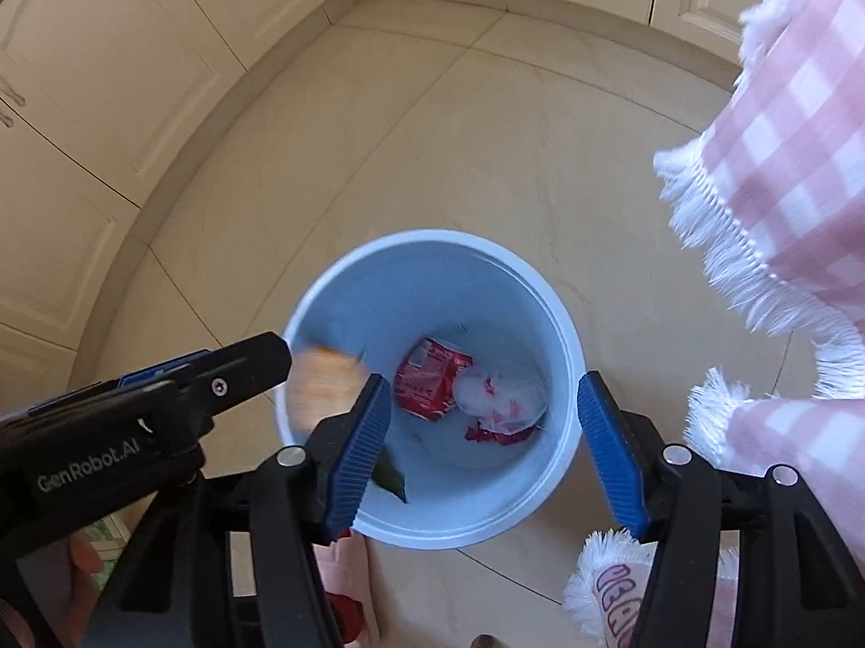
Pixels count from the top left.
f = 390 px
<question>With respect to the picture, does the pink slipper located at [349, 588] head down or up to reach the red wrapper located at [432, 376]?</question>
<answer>Up.</answer>
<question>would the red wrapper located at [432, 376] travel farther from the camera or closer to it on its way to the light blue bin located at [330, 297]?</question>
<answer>Closer.</answer>
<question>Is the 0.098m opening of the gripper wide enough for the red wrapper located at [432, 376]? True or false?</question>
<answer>True.</answer>
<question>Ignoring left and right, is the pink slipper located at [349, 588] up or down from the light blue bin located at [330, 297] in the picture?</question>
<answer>Down.</answer>
